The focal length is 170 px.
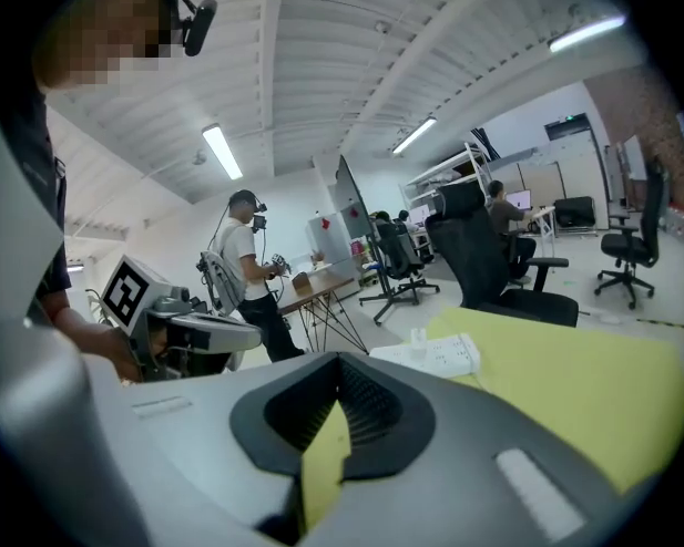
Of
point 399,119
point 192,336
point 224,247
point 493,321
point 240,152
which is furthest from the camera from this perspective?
point 399,119

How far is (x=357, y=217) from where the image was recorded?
1.551 meters

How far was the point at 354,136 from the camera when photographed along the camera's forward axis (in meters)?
2.425

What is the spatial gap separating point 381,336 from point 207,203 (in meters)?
3.544

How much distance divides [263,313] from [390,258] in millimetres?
1530

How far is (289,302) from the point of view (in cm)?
116.2

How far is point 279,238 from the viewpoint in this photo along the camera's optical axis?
2.922 metres

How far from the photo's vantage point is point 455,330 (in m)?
0.367

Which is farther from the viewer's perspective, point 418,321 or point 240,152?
point 240,152

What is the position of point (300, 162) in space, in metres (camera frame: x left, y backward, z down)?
(0.845, -3.023, -2.295)

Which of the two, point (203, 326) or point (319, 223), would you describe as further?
point (319, 223)

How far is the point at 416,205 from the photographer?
12.575 ft

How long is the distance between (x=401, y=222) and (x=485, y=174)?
5.872 feet

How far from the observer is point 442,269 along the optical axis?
2.636 meters

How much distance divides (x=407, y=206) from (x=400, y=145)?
4.727ft

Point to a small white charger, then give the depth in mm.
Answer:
[418, 339], 288 mm

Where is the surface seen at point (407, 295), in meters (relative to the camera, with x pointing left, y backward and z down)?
(-0.912, -2.255, 0.305)

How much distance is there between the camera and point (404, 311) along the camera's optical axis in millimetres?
1892
